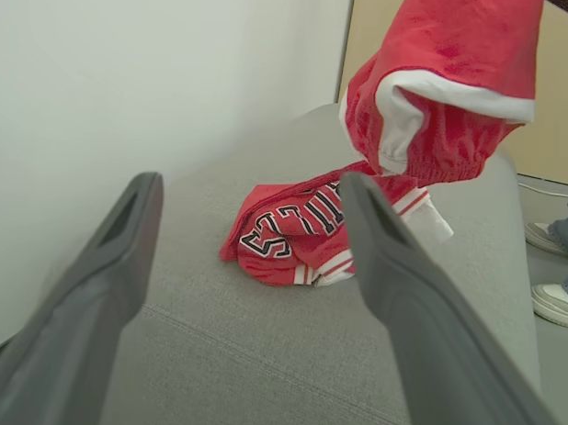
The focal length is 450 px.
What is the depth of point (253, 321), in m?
0.46
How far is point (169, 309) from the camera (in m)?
0.48
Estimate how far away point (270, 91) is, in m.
1.55
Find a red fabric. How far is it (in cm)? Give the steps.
Location: (289, 223)
Edges: (289, 185), (311, 281)
Apparent size = √((311 − 289)² + (281 − 185)²) = 98 px
Physical size ≈ 10.9 cm
Distance from the camera = focal length × physical size / apparent size = 450 × 10.9 / 98 = 50.1 cm
